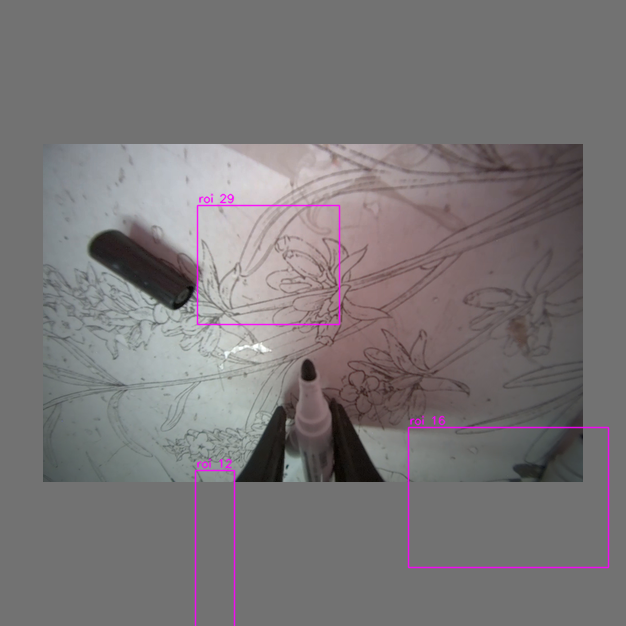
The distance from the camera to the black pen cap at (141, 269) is 73 millimeters.
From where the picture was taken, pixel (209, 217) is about 75 millimeters away.
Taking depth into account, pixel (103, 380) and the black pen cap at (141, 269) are 81 millimeters apart.
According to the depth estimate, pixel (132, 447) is 122 millimeters from the camera.
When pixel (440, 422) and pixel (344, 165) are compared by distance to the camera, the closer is pixel (344, 165).
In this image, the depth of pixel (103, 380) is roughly 107 millimeters.
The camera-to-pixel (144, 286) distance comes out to 74 millimeters.
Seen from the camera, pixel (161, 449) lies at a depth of 119 millimeters.
